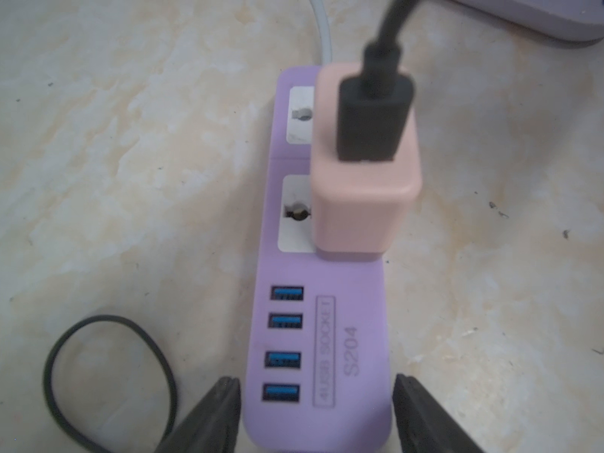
Is pixel [572, 403] at a shallower depth than pixel [324, 212]? (Y/N)
N

Does pixel [73, 434] or pixel [271, 56] sit farther from the camera?
pixel [271, 56]

I'd like to know which is nearer the camera: pixel [497, 357] or pixel [322, 382].
pixel [322, 382]

Where along the depth axis is pixel [34, 151], counting from the camera in millimeters? Number only.
154

I'm wondering how far pixel [322, 382] is from pixel [73, 434]. [millimeters] Number only.
104

Could you tell me how far apart pixel [324, 212] and pixel [34, 151] really are in millimeters? Number only.
191

